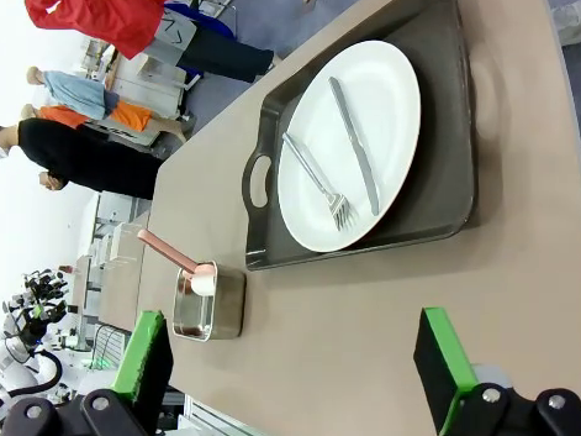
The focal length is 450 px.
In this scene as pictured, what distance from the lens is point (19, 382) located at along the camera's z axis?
102.3 centimetres

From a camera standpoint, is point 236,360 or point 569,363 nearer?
point 569,363

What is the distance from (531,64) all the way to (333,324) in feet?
1.12

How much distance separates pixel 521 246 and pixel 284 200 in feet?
1.11

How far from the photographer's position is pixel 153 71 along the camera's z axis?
4.47m

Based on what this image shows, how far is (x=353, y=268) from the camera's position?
1.604 ft

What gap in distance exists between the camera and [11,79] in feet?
14.90

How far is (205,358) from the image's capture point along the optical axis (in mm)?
769

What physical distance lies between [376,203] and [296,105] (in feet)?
0.87

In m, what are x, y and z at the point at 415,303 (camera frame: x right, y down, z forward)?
(0.116, 0.080, 0.404)

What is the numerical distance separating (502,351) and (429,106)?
247mm

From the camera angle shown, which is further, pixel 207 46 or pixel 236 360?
pixel 207 46

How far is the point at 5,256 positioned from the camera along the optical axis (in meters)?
4.49

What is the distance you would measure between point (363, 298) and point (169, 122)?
14.468 feet

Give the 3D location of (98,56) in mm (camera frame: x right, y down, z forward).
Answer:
(-2249, -1853, 4639)

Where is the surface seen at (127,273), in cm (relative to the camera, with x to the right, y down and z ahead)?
(-85.2, 29.4, 223.1)

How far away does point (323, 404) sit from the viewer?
0.48 m

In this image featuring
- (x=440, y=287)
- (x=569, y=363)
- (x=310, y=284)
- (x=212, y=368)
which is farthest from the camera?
(x=212, y=368)

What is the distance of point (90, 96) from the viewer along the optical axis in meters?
3.54

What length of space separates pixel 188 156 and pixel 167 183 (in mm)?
147

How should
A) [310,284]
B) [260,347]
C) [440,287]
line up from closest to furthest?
[440,287] < [310,284] < [260,347]

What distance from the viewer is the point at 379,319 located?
1.437ft
